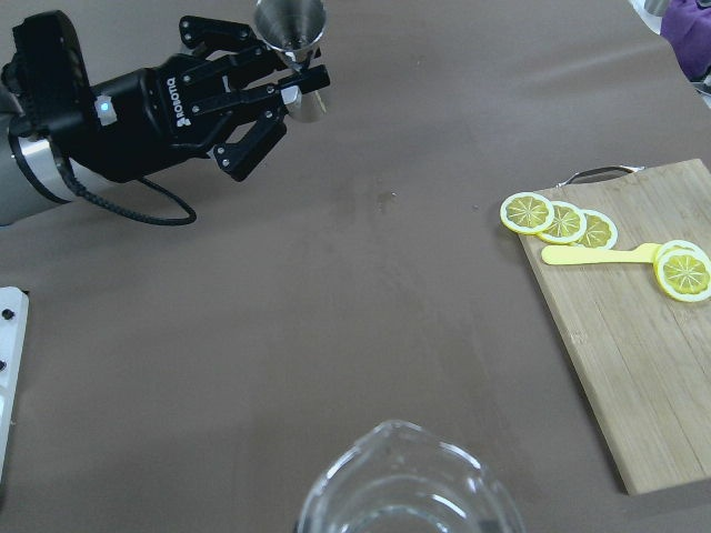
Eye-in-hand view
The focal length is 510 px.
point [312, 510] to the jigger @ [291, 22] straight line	15.8 inches
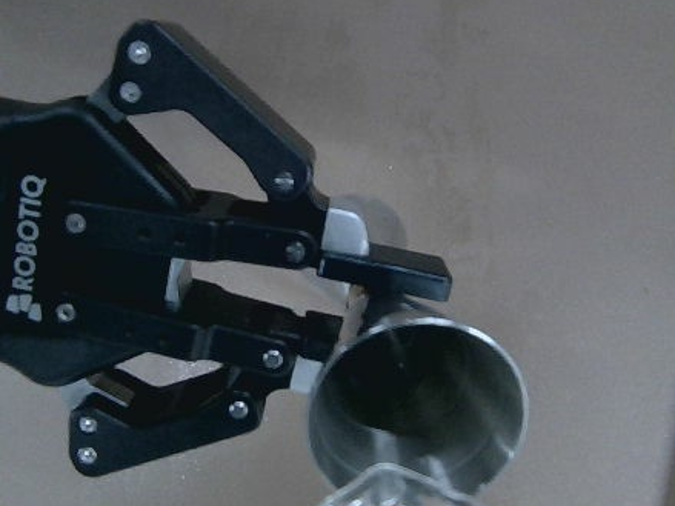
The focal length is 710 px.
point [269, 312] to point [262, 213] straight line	1.3 inches
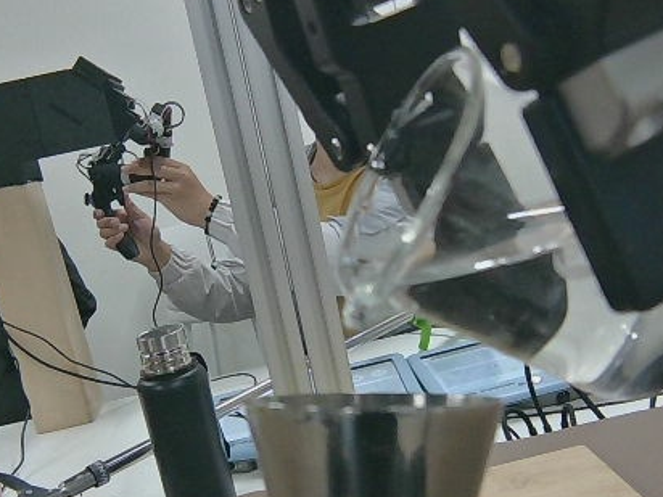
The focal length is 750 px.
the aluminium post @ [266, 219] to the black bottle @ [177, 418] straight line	10.7 inches
